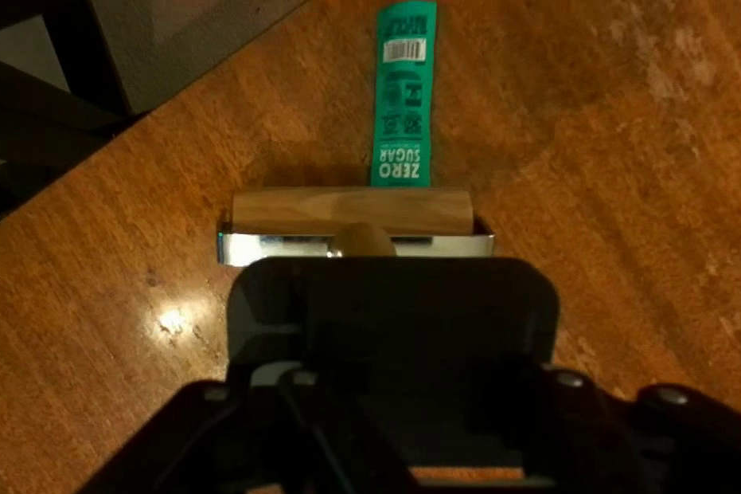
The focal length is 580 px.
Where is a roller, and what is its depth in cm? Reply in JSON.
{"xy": [353, 211], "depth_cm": 25.1}
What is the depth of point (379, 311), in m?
0.14
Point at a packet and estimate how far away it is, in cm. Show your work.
Pixel: (403, 99)
Opposite edges: (375, 92), (432, 94)
Apparent size = sqrt((432 - 375)**2 + (94 - 92)**2) = 57 px
Real size ~ 3.1 cm
Distance from the camera = focal length * real size / apparent size = 580 * 3.1 / 57 = 31.5 cm
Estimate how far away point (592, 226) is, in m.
0.34
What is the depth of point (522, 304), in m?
0.14
